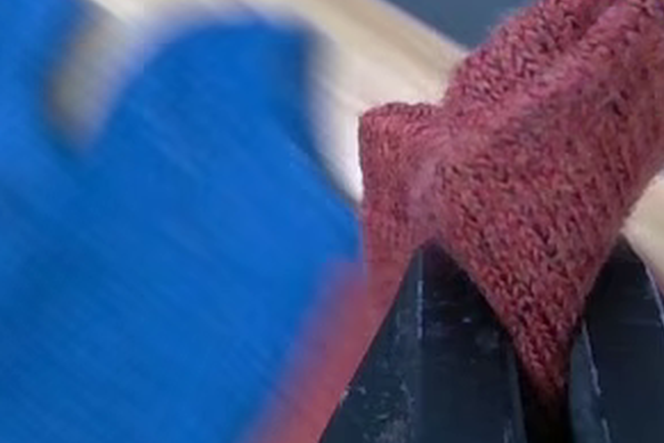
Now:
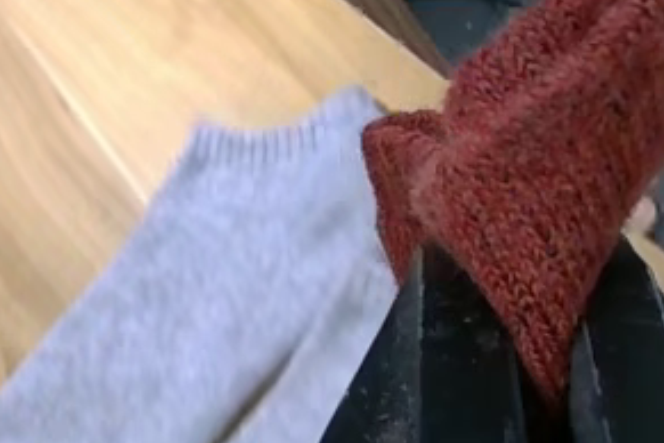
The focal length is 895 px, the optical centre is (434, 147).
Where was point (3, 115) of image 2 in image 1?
out of view
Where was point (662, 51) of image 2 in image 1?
on the gripper
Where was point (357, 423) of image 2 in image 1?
on the gripper
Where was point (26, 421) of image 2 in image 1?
out of view
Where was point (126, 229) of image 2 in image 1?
out of view
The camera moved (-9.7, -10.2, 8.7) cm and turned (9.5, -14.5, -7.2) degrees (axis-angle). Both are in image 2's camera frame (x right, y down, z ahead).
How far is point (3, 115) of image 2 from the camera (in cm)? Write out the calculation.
Same point in image 1: out of view, so can't triangulate
Depth: about 37.7 cm
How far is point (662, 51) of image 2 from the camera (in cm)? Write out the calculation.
Same point in image 1: it moves with the camera, so can't triangulate
Depth: about 7.8 cm
